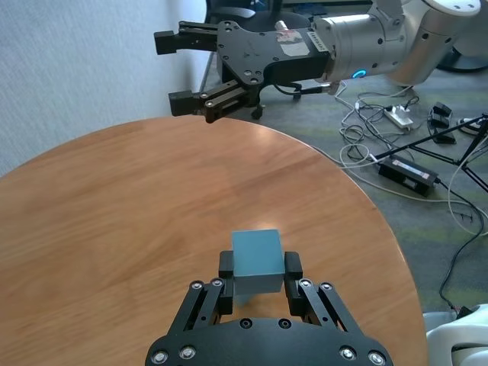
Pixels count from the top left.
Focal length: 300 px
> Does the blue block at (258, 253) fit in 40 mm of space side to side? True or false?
true
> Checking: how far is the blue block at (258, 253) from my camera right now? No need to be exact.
18 cm
